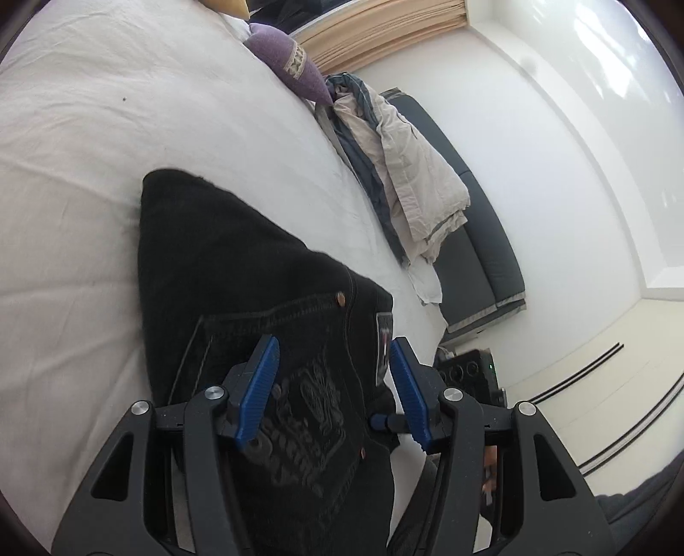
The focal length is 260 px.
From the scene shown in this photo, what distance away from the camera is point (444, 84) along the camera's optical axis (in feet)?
6.57

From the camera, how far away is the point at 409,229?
1.07 metres

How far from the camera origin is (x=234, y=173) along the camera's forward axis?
22.9cm

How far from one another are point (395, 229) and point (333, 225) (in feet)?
2.28

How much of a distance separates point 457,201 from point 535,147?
151.0cm

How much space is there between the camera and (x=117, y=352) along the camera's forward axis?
8.2 centimetres

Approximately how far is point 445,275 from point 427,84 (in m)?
2.01

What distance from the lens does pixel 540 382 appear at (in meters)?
1.69

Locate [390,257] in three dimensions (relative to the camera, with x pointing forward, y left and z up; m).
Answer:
(0.952, -0.211, 0.063)

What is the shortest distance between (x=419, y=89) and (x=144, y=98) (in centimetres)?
287.4

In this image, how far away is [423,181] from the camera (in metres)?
1.03

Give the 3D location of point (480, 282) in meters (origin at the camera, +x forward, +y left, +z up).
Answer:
(1.801, -1.128, -0.054)

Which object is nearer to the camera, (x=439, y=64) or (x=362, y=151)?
(x=362, y=151)

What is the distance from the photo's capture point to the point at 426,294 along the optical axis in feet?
4.32

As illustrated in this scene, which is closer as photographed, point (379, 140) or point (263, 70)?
point (263, 70)

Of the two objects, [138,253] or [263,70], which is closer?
[138,253]

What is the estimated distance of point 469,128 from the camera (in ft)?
6.29

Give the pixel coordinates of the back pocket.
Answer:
[299,406]
